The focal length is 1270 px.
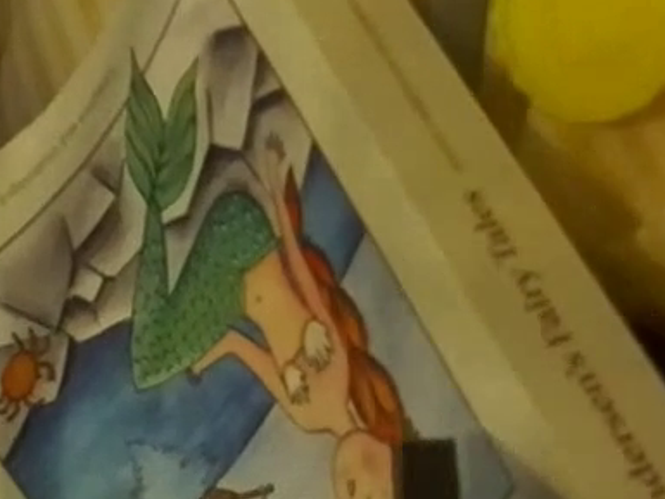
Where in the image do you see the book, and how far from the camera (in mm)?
(472, 202), 173 mm

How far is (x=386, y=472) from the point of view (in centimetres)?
17.6

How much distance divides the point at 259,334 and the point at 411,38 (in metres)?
0.050

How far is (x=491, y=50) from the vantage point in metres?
0.208

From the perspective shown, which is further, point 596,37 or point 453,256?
point 596,37

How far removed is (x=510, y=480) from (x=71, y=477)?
0.299 ft

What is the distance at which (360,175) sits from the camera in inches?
7.06

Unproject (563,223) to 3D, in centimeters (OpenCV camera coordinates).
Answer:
(3.8, -0.4, 20.5)

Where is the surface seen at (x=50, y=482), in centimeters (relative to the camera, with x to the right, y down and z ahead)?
(-4.9, 4.1, 22.2)

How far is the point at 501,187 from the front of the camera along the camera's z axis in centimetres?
17.5

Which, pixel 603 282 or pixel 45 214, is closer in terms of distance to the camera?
pixel 603 282

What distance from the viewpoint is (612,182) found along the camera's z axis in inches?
7.83

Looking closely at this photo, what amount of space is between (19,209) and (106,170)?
23mm

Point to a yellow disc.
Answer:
(598, 14)

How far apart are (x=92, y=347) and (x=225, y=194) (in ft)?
0.130

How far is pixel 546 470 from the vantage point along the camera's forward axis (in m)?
0.155

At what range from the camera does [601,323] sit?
163 millimetres

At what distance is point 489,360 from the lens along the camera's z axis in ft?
0.530

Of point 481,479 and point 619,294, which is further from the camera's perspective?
point 619,294
